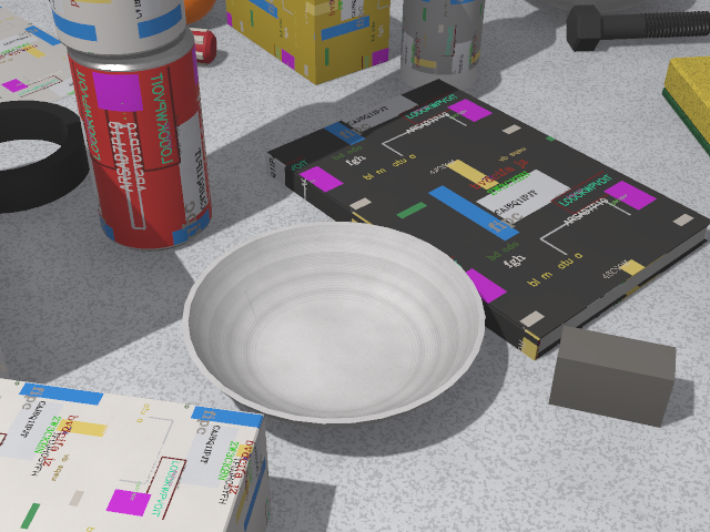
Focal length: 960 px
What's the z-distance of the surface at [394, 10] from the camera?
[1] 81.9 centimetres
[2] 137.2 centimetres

1

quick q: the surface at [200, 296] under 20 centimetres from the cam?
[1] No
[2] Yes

1

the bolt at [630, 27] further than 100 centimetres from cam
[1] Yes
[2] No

2

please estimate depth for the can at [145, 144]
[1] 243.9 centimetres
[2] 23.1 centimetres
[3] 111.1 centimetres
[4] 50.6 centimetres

4

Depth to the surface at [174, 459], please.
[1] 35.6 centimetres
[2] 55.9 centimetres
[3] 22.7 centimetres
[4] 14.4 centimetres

1

